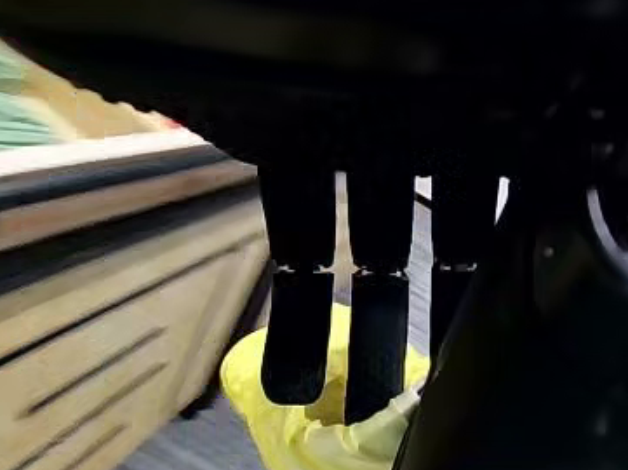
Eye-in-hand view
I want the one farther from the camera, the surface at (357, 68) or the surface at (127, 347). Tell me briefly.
The more distant is the surface at (127, 347).
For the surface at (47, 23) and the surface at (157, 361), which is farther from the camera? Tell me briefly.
The surface at (157, 361) sits farther back.
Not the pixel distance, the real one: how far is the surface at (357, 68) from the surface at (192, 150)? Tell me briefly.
Looks like 43.3 centimetres.
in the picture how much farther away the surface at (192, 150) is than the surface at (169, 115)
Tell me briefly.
It's 39.8 centimetres farther away.
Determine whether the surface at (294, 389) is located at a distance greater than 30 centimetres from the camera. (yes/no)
no
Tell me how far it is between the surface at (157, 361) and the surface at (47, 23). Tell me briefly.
approx 76.6 centimetres
